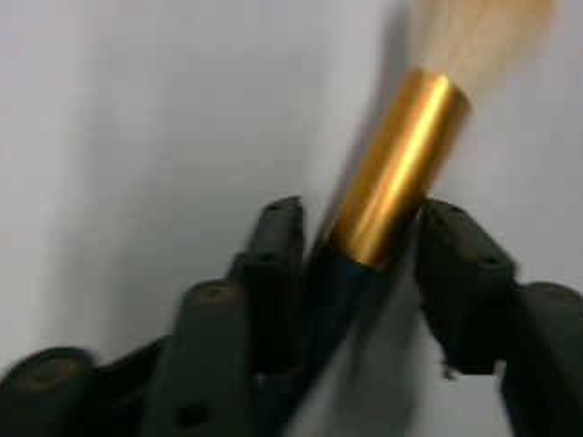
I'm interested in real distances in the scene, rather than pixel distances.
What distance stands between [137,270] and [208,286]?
0.06 meters

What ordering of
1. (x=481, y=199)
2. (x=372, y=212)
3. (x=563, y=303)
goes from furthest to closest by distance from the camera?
(x=481, y=199)
(x=372, y=212)
(x=563, y=303)

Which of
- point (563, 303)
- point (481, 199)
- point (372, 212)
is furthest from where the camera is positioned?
point (481, 199)

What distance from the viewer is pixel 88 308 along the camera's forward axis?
0.12m

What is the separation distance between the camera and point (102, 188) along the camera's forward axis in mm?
120

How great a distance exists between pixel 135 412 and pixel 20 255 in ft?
0.28

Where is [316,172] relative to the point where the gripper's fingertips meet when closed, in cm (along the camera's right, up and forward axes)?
(-1.2, 2.1, 0.1)

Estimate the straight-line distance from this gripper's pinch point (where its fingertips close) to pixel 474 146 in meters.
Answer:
0.04

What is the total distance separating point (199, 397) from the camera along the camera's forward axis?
4.9cm

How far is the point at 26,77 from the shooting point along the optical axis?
4.76 inches

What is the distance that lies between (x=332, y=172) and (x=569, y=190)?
0.236ft

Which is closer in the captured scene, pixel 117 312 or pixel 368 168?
pixel 368 168

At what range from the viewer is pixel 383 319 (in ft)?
0.40

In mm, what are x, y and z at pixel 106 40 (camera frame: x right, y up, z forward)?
(-53, 51, 118)

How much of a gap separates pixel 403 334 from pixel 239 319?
0.242 feet

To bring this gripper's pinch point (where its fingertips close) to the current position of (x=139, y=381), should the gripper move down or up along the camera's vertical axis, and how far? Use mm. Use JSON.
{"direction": "down", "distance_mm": 19}

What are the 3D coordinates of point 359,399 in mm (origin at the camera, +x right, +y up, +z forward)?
(22, -57, 122)

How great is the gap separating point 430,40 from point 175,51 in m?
0.07

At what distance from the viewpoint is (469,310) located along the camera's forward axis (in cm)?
7.0

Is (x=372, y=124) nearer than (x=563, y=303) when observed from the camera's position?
No

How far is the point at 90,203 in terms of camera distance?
0.12 meters

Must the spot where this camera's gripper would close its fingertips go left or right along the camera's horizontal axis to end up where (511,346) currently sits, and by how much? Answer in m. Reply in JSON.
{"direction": "right", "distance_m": 0.020}

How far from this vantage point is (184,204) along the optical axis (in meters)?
0.12

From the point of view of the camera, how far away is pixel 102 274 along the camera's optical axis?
12.1cm

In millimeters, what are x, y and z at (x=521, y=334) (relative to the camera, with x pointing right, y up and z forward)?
(38, -19, 62)

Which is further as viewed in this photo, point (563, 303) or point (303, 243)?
point (303, 243)

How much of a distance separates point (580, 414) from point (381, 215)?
0.06 metres
